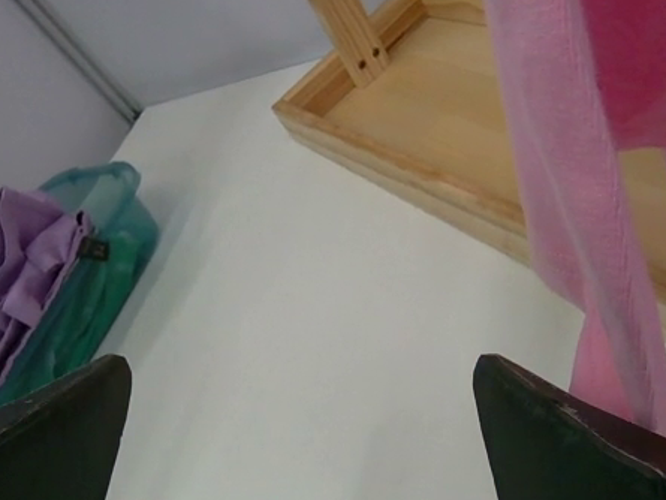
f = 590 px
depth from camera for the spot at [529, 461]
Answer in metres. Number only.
0.113
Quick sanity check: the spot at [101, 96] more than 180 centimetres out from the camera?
no
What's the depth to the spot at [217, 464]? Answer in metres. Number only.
0.459
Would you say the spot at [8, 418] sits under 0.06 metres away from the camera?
no
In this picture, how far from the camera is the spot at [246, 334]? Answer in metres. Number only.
0.540
